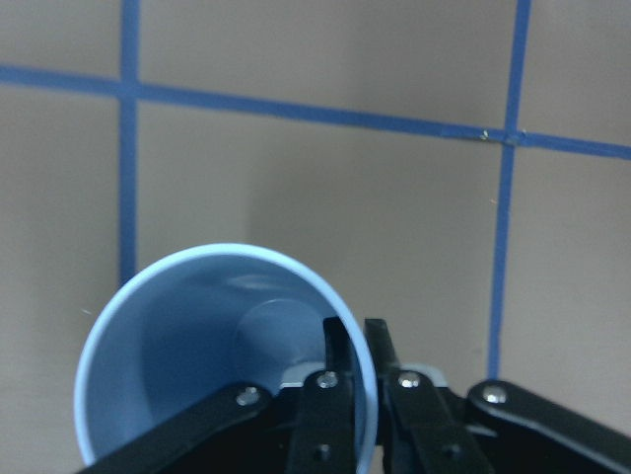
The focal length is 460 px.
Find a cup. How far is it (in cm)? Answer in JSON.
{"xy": [198, 335], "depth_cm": 20.2}
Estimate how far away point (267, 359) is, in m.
0.242
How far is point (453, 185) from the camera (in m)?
0.315
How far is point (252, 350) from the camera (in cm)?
24.0
